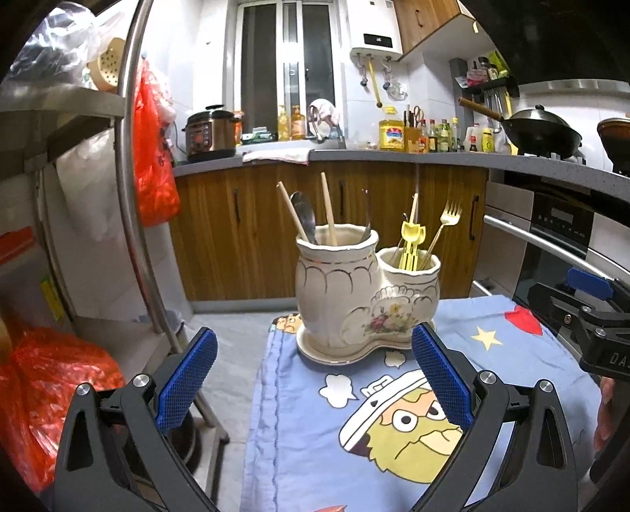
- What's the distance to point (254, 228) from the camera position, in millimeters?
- 1068 millimeters from the camera.
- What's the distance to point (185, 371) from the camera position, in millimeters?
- 76 millimeters from the camera.
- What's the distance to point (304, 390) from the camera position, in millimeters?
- 239 millimeters from the camera.
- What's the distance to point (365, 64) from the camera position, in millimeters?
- 1216 millimeters from the camera.
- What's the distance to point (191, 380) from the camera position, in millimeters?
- 79 millimeters from the camera.
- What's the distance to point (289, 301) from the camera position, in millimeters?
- 1232 millimeters from the camera.
